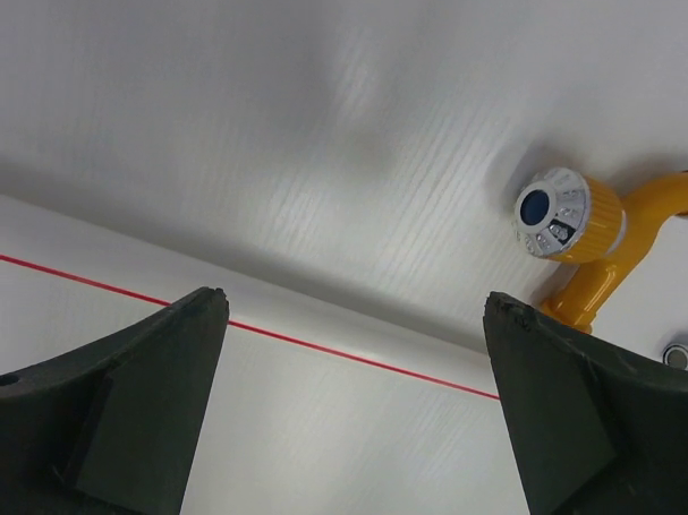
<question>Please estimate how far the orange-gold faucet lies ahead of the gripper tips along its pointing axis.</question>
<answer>35 mm</answer>
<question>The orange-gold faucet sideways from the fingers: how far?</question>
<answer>right by 85 mm</answer>
